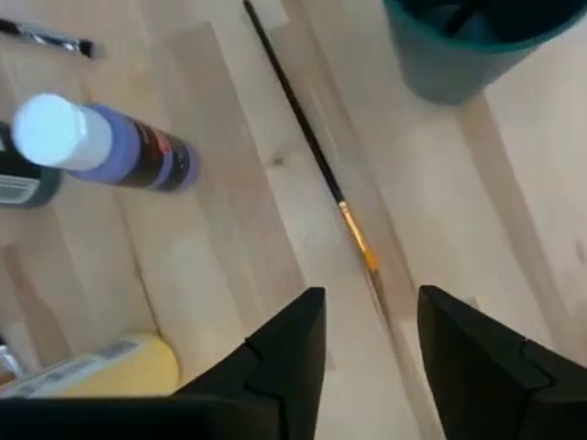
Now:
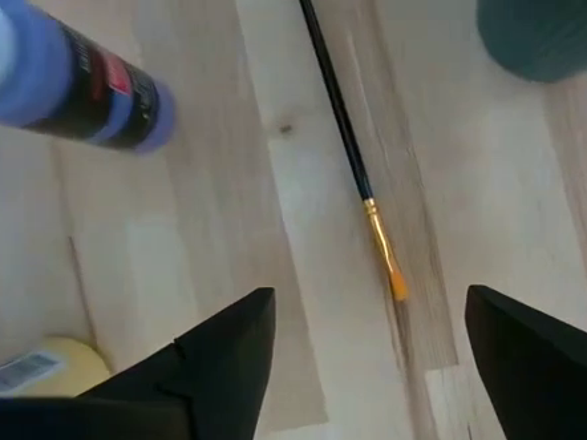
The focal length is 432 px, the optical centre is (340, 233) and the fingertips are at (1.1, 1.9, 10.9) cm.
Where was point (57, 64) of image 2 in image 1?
[132, 143]
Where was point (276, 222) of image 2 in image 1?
[279, 228]
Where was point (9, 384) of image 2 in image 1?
[103, 364]
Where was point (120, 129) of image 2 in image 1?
[167, 177]
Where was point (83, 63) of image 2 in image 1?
[144, 139]
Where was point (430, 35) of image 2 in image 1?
[369, 81]
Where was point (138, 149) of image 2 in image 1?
[178, 189]
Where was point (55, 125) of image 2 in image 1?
[131, 179]
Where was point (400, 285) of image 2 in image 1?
[371, 259]
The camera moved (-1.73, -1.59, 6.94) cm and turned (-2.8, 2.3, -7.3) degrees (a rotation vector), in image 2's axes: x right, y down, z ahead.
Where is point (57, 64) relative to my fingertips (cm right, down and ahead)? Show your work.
Same point in image 1: (132, 143)
Lens distortion: small
Corrected for the turn = (132, 143) rotated by (2.8, -2.3, 7.3) degrees = (122, 91)
Disparity in x = 122 - 57 = 65 px
Pixels from centre = 122 - 340 = -218 px
Depth = (focal length * move right - pixels from centre * move ahead) / disparity = (432 * (-1.73) - (-218) * 6.94) / 65 = (-747.36 - (-1512.92)) / 65 = 765.56 / 65 = 11.8 cm
Right of the camera = (x - centre x) * depth / focal length = (57 - 340) * 11.8 / 432 = -7.7 cm
Down from the camera = (y - centre y) * depth / focal length = (64 - 233) * 11.8 / 432 = -4.6 cm
From the fingertips = (right, down, depth) - fingertips = (-7.7, -4.6, 11.8) - (1.1, 1.9, 10.9) = (-8.8, -6.5, 0.9) cm
Would closing now pinch that exact spot? no
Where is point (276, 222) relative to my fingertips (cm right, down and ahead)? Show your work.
Same point in image 1: (279, 228)
Lens distortion: small
Corrected for the turn = (279, 228) rotated by (2.8, -2.3, 7.3) degrees = (264, 198)
Disparity in y = 198 - 222 = -24 px
Pixels from centre = 198 - 233 = -35 px
Depth = (focal length * move down - pixels from centre * move ahead) / disparity = (432 * (-1.59) - (-35) * 6.94) / (-24) = (-686.88 - (-242.9)) / (-24) = -443.98 / (-24) = 18.5 cm
Right of the camera = (x - centre x) * depth / focal length = (276 - 340) * 18.5 / 432 = -2.7 cm
Down from the camera = (y - centre y) * depth / focal length = (222 - 233) * 18.5 / 432 = -0.5 cm
From the fingertips = (right, down, depth) - fingertips = (-2.7, -0.5, 18.5) - (1.1, 1.9, 10.9) = (-3.8, -2.4, 7.6) cm
Would closing now pinch that exact spot? no
